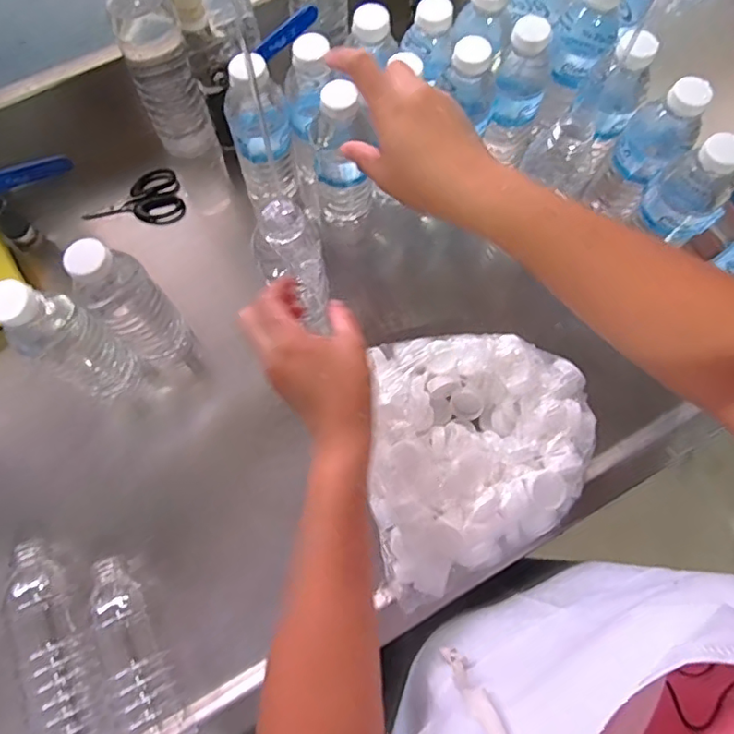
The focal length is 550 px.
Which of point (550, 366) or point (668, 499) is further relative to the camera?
point (668, 499)

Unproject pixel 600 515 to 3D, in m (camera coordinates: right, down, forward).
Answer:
(0.504, 0.320, 1.210)

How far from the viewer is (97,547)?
1.655 feet

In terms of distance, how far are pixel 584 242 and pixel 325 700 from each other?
1.048 feet

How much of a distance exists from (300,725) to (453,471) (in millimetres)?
207

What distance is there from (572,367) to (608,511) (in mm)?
855

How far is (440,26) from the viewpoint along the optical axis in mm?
473

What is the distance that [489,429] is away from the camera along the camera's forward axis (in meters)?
0.518

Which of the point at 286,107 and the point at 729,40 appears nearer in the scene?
the point at 286,107

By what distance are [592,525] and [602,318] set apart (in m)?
0.967

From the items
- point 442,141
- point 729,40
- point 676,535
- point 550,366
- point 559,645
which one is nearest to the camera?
point 559,645

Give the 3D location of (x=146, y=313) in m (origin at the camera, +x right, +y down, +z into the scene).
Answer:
(-0.187, -0.046, 0.456)

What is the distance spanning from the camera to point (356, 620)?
355 millimetres

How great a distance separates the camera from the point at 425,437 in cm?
49.9

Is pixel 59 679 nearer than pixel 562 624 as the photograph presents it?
No

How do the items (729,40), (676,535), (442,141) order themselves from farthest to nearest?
(676,535) > (729,40) > (442,141)

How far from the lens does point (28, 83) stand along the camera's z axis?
524mm

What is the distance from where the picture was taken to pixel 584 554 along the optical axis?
117.8cm

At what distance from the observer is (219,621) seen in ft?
1.603

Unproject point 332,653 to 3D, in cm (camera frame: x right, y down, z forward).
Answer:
(-2.1, 17.4, 34.0)

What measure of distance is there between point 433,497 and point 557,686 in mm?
195

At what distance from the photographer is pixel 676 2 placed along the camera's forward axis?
72.8 centimetres

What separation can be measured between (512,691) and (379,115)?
0.347 meters
